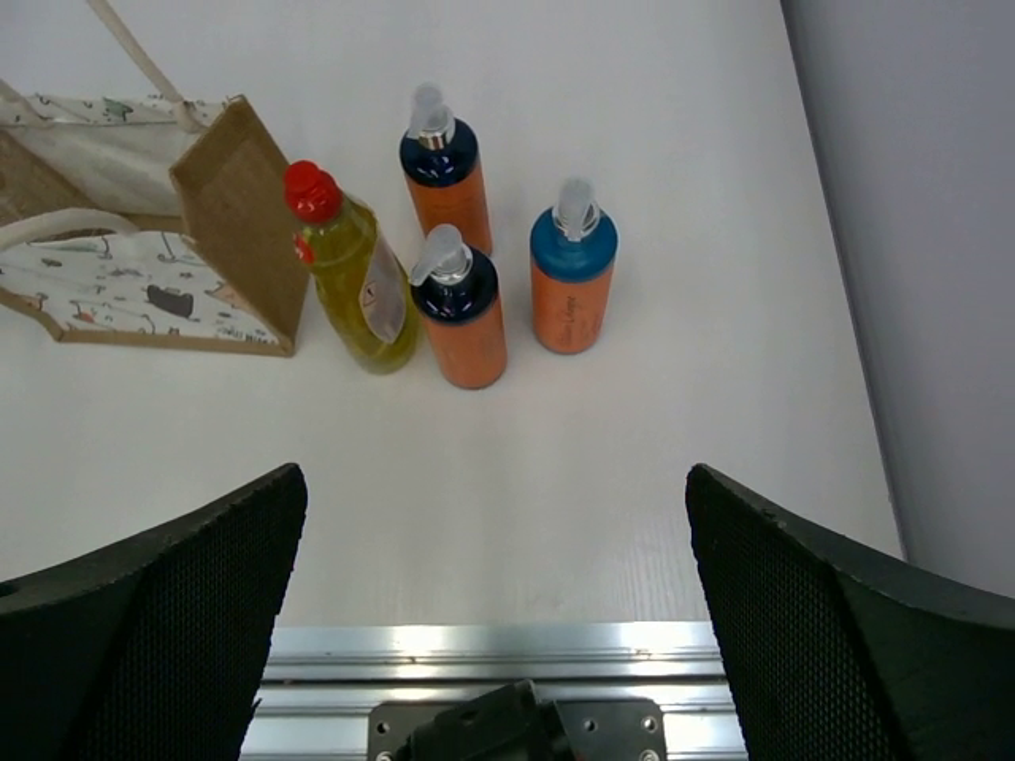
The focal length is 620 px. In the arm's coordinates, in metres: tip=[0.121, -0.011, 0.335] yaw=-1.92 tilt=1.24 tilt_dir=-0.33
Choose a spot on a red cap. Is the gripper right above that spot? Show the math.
Red cap: pixel (311, 191)
Going straight down, the gripper lands at: (521, 573)
Gap right in the image ~ -0.108 m
Gap up in the image ~ 0.184 m
Image right, in the arm's axes = (cos(yaw), sin(yaw)) = (cos(-1.92), sin(-1.92)) = (-0.342, -0.940)
Image up, in the arm's axes = (-sin(yaw), cos(yaw)) = (0.940, -0.342)
Move = gap right * image right + gap up * image up = -0.108 * (-0.342, -0.940) + 0.184 * (0.940, -0.342) = (0.210, 0.039) m
New position = tip + move = (0.121, -0.011) + (0.210, 0.039) = (0.331, 0.028) m
Length of the move = sqrt(0.210**2 + 0.039**2) = 0.214 m
Lined up (within 0.02 m)? 0.214 >= 0.02, so no
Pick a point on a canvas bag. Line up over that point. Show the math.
Canvas bag: pixel (187, 265)
Going straight down, the gripper lands at: (521, 573)
Gap right in the image ~ -0.220 m
Gap up in the image ~ 0.189 m
Image right, in the arm's axes = (cos(yaw), sin(yaw)) = (cos(-1.92), sin(-1.92)) = (-0.342, -0.940)
Image up, in the arm's axes = (-sin(yaw), cos(yaw)) = (0.940, -0.342)
Move = gap right * image right + gap up * image up = -0.220 * (-0.342, -0.940) + 0.189 * (0.940, -0.342) = (0.253, 0.142) m
New position = tip + move = (0.121, -0.011) + (0.253, 0.142) = (0.374, 0.131) m
Length of the move = sqrt(0.253**2 + 0.142**2) = 0.290 m
Lined up before moving (within 0.02 m)? 0.290 >= 0.02, so no
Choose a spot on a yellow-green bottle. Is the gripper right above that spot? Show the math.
Yellow-green bottle: pixel (360, 281)
Going straight down, the gripper lands at: (521, 573)
Gap right in the image ~ -0.099 m
Gap up in the image ~ 0.172 m
Image right, in the arm's axes = (cos(yaw), sin(yaw)) = (cos(-1.92), sin(-1.92)) = (-0.342, -0.940)
Image up, in the arm's axes = (-sin(yaw), cos(yaw)) = (0.940, -0.342)
Move = gap right * image right + gap up * image up = -0.099 * (-0.342, -0.940) + 0.172 * (0.940, -0.342) = (0.196, 0.034) m
New position = tip + move = (0.121, -0.011) + (0.196, 0.034) = (0.317, 0.023) m
Length of the move = sqrt(0.196**2 + 0.034**2) = 0.199 m
Lined up (within 0.02 m)? 0.199 >= 0.02, so no
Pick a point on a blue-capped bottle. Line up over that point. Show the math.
Blue-capped bottle: pixel (573, 241)
Going straight down, the gripper lands at: (521, 573)
Gap right in the image ~ 0.036 m
Gap up in the image ~ 0.180 m
Image right, in the arm's axes = (cos(yaw), sin(yaw)) = (cos(-1.92), sin(-1.92)) = (-0.342, -0.940)
Image up, in the arm's axes = (-sin(yaw), cos(yaw)) = (0.940, -0.342)
Move = gap right * image right + gap up * image up = 0.036 * (-0.342, -0.940) + 0.180 * (0.940, -0.342) = (0.157, -0.095) m
New position = tip + move = (0.121, -0.011) + (0.157, -0.095) = (0.278, -0.106) m
Length of the move = sqrt(0.157**2 + (-0.095)**2) = 0.184 m
Lined up before moving (within 0.02 m)? 0.184 >= 0.02, so no
